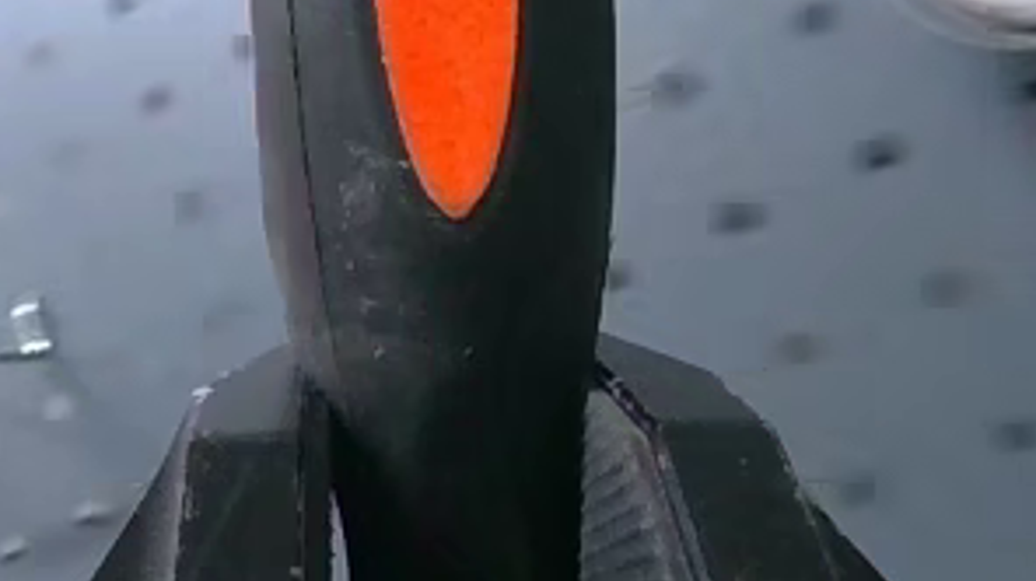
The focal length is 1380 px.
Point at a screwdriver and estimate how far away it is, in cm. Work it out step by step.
Location: (435, 85)
Edges: (288, 302), (599, 285)
Apparent span = sqrt((599 - 288)^2 + (302 - 285)^2) = 311 px
Real span: about 2.0 cm
Depth = focal length * real span / apparent span = 1380 * 2.0 / 311 = 8.9 cm
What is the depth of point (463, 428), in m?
0.085
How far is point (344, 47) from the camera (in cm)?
8.3
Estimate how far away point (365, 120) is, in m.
0.083
